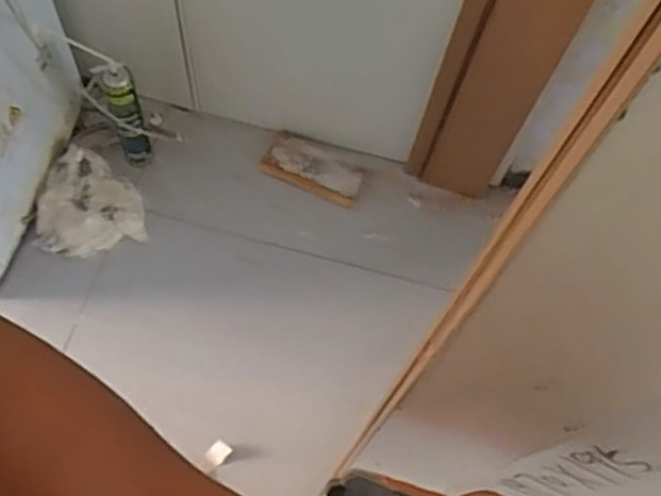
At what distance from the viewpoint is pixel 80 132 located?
1.791 metres

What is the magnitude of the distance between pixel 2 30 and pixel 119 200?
447 mm

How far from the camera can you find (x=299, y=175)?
1.737 metres

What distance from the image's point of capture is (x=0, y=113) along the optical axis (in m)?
1.402

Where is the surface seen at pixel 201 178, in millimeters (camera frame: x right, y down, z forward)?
(-309, -168, 1737)

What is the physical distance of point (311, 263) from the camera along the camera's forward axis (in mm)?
1649

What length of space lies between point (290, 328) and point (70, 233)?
54.0cm

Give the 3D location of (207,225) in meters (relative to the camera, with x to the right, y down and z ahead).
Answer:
(-0.293, -0.055, 1.719)

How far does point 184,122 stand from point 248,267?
442mm

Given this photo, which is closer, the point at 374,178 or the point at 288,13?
the point at 288,13

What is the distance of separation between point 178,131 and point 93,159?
0.723 ft

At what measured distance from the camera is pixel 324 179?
5.709ft

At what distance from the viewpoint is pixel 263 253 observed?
65.95 inches

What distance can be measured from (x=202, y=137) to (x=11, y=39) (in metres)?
0.526

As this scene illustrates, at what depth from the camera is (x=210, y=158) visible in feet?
5.751

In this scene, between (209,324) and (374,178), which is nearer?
(209,324)

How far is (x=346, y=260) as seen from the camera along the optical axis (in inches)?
64.90

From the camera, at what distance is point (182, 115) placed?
183.0 centimetres

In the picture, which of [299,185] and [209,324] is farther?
[299,185]

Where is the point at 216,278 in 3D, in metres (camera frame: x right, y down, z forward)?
(-0.256, 0.068, 1.629)

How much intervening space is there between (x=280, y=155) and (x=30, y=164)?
0.556m
